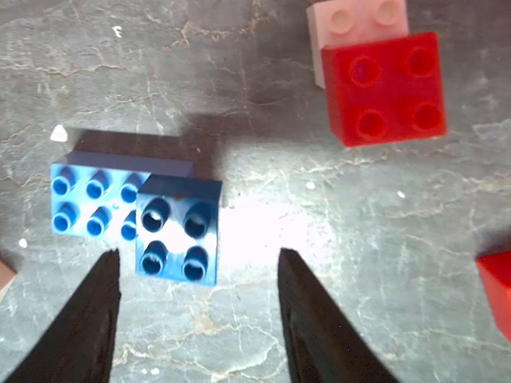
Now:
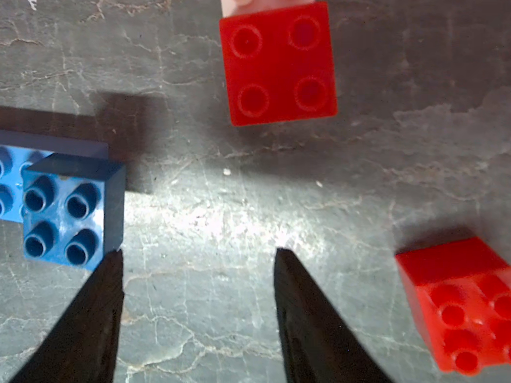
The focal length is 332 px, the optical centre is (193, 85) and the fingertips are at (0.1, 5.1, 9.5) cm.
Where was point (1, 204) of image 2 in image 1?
[100, 224]
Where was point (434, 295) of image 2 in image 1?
out of view
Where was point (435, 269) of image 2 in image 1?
out of view
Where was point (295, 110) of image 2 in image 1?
[411, 132]
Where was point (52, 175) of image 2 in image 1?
[165, 197]
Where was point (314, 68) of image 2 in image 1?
[429, 95]
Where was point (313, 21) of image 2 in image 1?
[430, 52]
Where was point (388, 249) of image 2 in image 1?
[469, 253]
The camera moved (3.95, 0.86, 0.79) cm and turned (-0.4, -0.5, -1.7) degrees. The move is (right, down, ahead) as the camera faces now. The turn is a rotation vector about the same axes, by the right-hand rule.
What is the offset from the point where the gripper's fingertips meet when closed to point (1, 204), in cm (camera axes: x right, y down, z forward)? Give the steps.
In image 1: (100, 224)
Lens distortion: small
Without the rotation = (100, 224) rotated by (0.4, 0.5, 1.7) degrees = (99, 218)
Disparity in x = 99 - 1 = 98 px
Pixels from centre = 99 - 193 = -94 px
Depth = (focal length * move right - pixels from centre * move ahead) / disparity = (332 * 3.95 - (-94) * 0.79) / 98 = (1311.4 - (-74.26)) / 98 = 1385.66 / 98 = 14.1 cm
Right of the camera: about -8.2 cm
Down from the camera: about 4.7 cm
Offset = (right, down, depth) - fingertips = (-8.2, 4.7, 14.1) - (0.1, 5.1, 9.5) = (-8.3, -0.4, 4.6) cm
Would closing now pinch that exact spot? no
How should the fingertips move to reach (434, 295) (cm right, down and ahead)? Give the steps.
In image 1: out of view, so can't triangulate
Depth: about 11.7 cm
Right of the camera: about 8.5 cm
Down from the camera: about 7.0 cm
Offset = (right, down, depth) - fingertips = (8.5, 7.0, 11.7) - (0.1, 5.1, 9.5) = (8.4, 1.9, 2.2) cm
Would closing now pinch that exact spot? no
